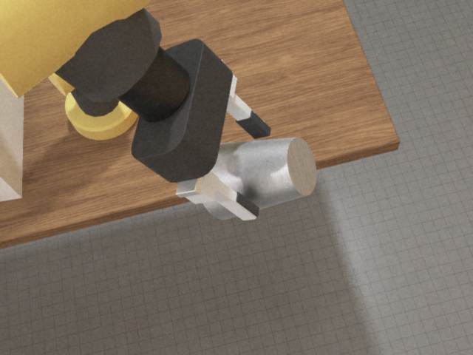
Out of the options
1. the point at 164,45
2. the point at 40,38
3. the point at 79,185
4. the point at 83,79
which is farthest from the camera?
the point at 164,45

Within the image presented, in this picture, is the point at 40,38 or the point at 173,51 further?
the point at 173,51

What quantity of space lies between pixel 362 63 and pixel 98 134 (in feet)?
1.44

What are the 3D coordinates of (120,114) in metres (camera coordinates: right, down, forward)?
(-0.180, -0.098, 0.935)

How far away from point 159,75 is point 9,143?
0.60 metres

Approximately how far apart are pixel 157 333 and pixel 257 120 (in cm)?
129.4

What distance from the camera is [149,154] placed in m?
0.40

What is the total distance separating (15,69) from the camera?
0.32 m

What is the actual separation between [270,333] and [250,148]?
1.25m

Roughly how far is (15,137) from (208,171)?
2.043 ft

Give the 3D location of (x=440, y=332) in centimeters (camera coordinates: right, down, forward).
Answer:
(54.5, 41.4, 160.6)

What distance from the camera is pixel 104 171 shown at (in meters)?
0.93

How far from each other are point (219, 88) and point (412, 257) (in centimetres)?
139.7

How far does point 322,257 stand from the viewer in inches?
67.99

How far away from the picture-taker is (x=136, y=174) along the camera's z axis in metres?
0.93

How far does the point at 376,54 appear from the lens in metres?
2.01

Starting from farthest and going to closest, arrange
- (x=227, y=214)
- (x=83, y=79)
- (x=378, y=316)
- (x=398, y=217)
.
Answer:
(x=398, y=217) → (x=378, y=316) → (x=227, y=214) → (x=83, y=79)

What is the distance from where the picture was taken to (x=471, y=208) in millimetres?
1747

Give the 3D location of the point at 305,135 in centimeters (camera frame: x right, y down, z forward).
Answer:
(10.7, -6.4, 92.7)

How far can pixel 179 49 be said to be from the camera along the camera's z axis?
1.447 ft

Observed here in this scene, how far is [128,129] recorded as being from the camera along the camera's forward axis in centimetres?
96.3

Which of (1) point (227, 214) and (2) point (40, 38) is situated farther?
(1) point (227, 214)
